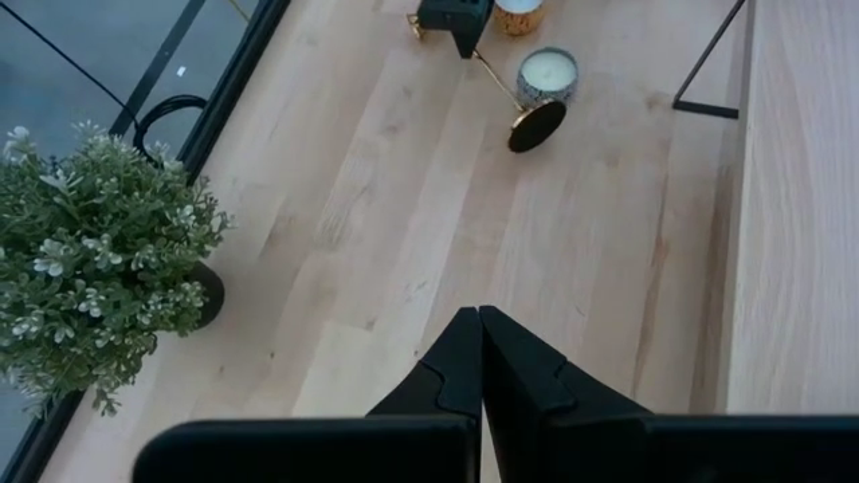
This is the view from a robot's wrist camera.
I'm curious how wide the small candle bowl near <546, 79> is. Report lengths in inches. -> Roughly 2.4 in.
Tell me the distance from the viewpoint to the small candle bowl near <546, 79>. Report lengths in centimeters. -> Roughly 44.4 cm.
